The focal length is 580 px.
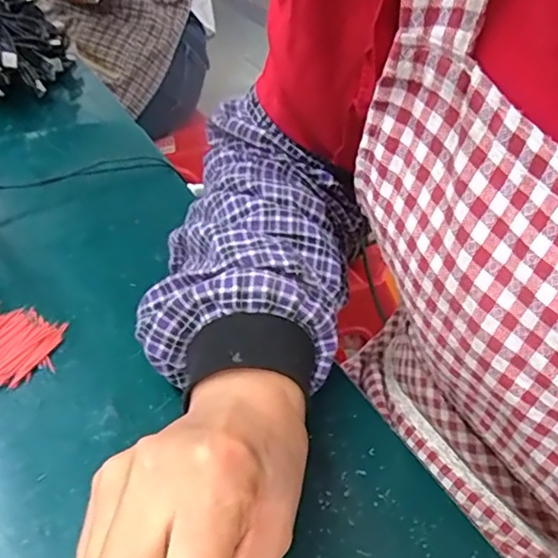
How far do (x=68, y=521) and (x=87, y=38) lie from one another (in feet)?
3.054

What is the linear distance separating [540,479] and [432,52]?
164 millimetres

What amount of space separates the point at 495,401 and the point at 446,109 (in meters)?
0.107

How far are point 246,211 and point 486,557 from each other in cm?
21.4

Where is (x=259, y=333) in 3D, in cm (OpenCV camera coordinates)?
(-0.9, 2.7, 27.1)

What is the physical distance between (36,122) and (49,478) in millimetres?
417

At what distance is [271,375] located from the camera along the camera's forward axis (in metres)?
0.255

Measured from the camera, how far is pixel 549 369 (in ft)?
0.604

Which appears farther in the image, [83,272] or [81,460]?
[83,272]

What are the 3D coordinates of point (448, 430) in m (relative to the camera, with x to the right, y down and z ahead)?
(0.095, 0.085, 0.308)

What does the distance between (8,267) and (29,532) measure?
20.4 cm

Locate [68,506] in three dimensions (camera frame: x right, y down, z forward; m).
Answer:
(-0.098, 0.107, 0.259)

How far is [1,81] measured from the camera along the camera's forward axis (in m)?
0.586

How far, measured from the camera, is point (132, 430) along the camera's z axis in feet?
0.972

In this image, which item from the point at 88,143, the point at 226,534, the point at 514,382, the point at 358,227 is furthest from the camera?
the point at 88,143

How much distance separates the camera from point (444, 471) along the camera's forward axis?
12.37 inches

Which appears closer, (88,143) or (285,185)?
(285,185)

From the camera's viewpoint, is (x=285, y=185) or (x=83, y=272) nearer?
(x=285, y=185)

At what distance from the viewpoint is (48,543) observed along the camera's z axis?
9.65 inches

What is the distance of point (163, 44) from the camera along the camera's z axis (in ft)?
3.458

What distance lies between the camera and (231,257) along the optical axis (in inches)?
11.70

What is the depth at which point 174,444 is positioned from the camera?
0.193 meters

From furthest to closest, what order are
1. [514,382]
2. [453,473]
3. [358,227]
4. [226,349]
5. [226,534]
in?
1. [358,227]
2. [453,473]
3. [226,349]
4. [514,382]
5. [226,534]
